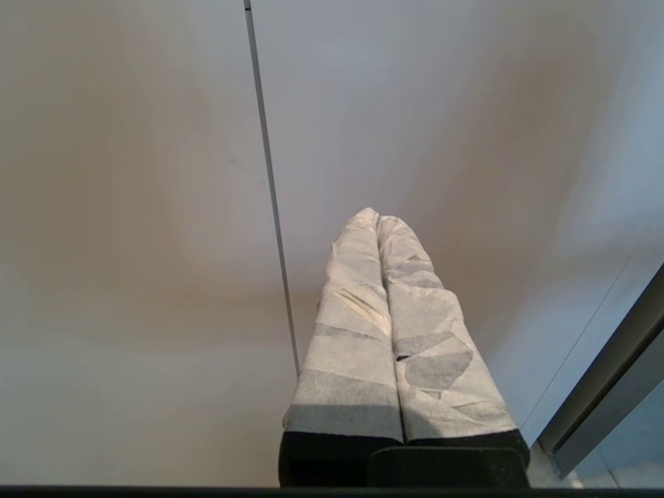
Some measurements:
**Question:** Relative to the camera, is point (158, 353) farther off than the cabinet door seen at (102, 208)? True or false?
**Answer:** true

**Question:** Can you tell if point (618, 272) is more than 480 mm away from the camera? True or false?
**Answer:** true

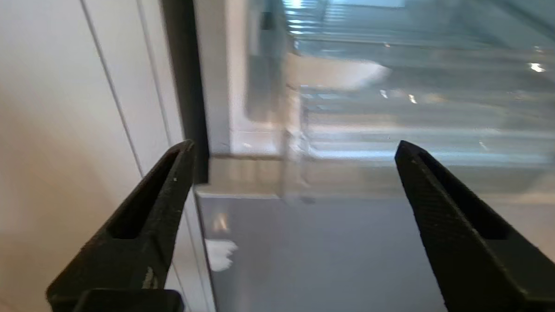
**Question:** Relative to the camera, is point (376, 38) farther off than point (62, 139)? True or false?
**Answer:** false

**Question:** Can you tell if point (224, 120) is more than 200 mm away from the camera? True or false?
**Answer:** true

